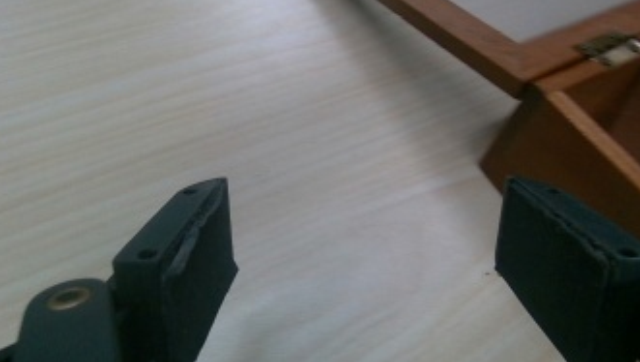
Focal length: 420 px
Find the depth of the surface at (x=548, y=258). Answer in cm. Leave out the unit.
8.1
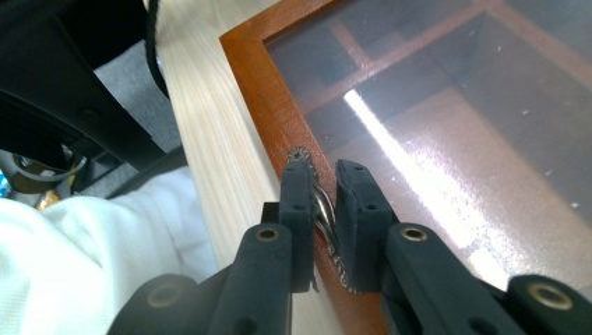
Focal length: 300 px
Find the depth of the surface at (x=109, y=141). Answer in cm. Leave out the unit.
46.2
